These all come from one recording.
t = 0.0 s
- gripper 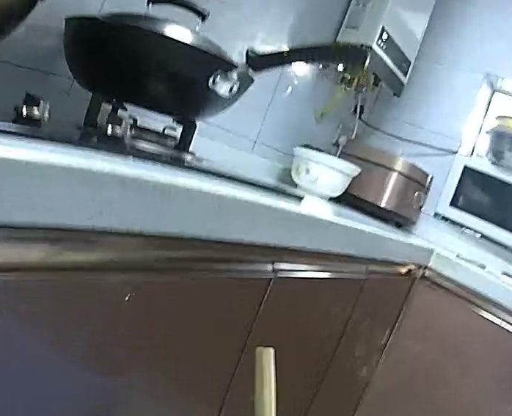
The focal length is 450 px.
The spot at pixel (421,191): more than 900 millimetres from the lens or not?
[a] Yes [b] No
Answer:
a
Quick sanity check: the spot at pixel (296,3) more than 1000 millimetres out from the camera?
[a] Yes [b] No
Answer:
a
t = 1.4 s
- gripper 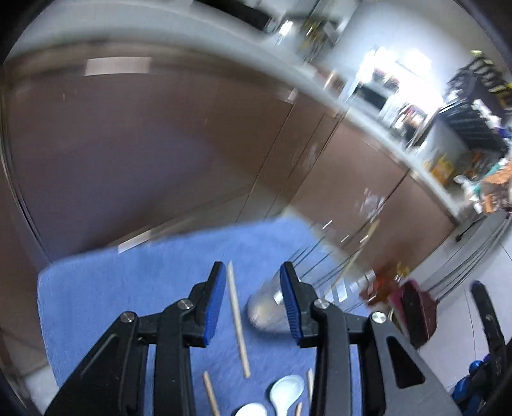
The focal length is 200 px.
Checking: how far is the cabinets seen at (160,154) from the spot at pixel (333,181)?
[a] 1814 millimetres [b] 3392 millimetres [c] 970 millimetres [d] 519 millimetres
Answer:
c
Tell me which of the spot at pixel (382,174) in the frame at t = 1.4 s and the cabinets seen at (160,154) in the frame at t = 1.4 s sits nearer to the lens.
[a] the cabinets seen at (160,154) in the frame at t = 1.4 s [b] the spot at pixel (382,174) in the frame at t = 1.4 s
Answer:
a
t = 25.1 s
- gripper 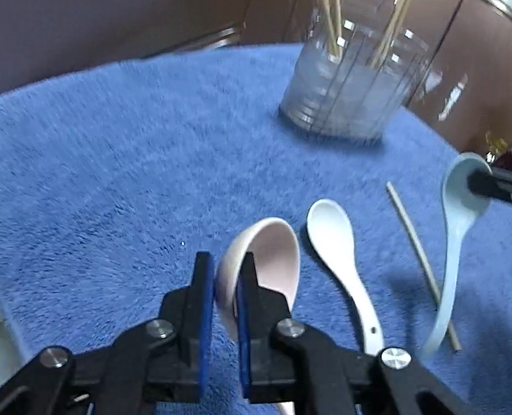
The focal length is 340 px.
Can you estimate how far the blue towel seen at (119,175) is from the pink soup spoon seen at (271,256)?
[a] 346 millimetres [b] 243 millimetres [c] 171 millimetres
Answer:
c
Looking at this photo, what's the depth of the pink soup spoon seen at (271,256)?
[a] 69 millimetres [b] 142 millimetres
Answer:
b
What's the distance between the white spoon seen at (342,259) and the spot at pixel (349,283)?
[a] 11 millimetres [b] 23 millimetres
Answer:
b
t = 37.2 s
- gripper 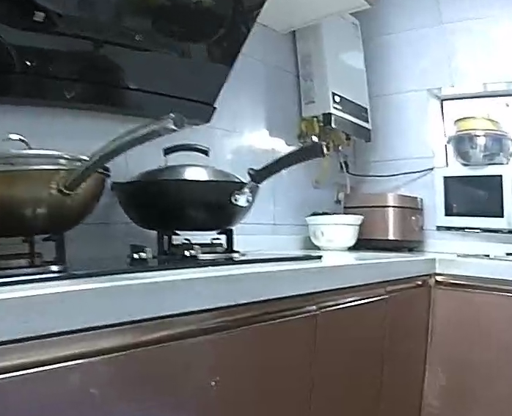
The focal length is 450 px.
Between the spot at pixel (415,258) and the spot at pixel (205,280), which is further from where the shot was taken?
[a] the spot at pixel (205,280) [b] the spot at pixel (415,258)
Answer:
b
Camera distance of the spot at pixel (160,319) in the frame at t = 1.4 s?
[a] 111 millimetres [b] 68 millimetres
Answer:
b
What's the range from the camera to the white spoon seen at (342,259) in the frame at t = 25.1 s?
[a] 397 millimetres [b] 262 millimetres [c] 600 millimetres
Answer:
b
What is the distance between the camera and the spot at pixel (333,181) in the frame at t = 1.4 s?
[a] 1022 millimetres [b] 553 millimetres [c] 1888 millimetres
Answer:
a
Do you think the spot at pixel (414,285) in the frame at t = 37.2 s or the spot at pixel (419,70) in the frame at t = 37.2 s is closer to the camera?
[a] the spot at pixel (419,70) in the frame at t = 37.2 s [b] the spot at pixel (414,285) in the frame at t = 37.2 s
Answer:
b
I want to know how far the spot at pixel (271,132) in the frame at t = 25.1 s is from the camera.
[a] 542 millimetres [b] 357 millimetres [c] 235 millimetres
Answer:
b
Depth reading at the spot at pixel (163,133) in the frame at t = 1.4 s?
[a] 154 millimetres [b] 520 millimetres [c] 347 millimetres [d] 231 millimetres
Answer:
d
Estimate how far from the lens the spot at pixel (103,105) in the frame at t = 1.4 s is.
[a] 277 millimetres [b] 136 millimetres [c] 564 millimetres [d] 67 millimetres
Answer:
b
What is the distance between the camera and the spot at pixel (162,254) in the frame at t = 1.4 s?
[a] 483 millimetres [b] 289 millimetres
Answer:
b
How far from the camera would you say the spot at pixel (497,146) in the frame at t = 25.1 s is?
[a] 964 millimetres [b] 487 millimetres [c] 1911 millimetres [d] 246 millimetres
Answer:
a
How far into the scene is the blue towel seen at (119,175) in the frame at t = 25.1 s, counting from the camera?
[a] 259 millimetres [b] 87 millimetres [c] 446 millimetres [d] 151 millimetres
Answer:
a
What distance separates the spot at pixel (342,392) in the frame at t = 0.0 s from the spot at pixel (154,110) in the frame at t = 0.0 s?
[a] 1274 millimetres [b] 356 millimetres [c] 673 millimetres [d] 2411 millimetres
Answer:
c
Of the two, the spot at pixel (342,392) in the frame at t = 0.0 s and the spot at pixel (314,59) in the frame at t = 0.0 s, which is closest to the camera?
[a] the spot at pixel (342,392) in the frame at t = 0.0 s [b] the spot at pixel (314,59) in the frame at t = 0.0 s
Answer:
b
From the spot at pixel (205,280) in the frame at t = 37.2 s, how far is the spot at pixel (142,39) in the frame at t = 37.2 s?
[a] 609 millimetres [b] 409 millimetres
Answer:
a
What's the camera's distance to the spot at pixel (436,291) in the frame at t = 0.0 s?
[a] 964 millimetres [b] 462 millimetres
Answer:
a
